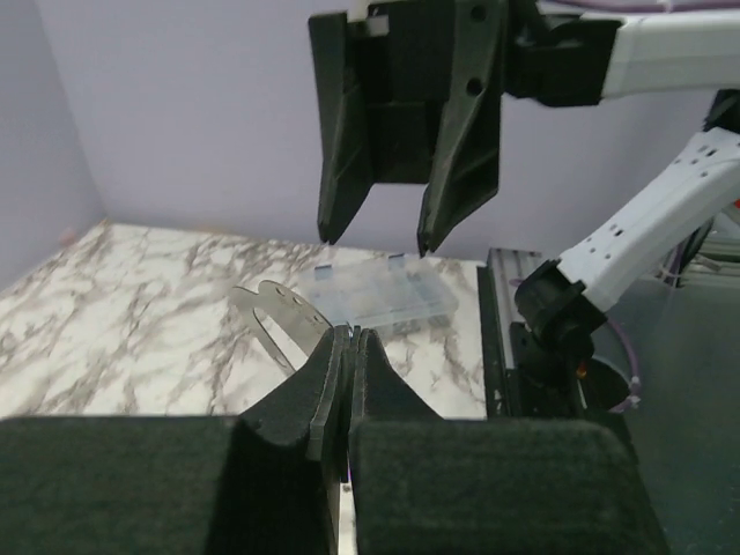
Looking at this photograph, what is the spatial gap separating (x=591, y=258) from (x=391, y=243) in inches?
16.26

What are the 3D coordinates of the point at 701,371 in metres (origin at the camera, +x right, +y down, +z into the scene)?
(0.424, 0.115, 0.580)

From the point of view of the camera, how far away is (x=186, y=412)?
0.503 metres

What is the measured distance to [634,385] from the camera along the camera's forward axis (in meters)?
0.551

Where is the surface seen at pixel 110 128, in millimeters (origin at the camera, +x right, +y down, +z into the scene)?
(-461, -270, 785)

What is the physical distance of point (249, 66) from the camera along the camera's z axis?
696 mm

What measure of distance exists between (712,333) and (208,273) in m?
0.767

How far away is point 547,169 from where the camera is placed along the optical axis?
2.376ft

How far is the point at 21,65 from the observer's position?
0.671m

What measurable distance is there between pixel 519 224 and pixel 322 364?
73.6 centimetres

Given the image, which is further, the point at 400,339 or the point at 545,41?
the point at 400,339

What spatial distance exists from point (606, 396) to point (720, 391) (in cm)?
14.6

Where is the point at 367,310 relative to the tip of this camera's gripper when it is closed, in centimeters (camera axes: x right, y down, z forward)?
(-0.2, 1.8, 46.5)

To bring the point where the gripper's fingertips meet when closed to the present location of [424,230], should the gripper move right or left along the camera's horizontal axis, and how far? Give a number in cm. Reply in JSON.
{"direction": "right", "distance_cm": 3.0}

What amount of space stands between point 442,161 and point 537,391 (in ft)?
1.335

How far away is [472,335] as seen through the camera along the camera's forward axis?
63.0 cm

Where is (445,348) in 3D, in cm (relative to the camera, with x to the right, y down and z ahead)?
(9.6, 8.8, 60.7)

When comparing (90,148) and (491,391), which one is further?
(90,148)

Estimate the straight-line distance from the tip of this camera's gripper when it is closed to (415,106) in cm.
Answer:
16.0

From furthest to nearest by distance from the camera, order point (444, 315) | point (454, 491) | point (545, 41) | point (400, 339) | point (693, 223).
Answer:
point (444, 315) > point (400, 339) > point (693, 223) > point (545, 41) > point (454, 491)

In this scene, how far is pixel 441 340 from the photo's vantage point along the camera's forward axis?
24.41 inches

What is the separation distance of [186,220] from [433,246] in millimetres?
766

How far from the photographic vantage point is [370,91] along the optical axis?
259mm

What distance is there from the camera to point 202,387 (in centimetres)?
53.5

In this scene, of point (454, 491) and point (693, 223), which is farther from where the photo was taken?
point (693, 223)

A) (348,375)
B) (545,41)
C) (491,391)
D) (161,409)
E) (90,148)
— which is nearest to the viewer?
(348,375)

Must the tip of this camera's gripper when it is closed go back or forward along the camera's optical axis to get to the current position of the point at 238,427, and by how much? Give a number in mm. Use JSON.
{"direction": "back", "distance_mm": 112}
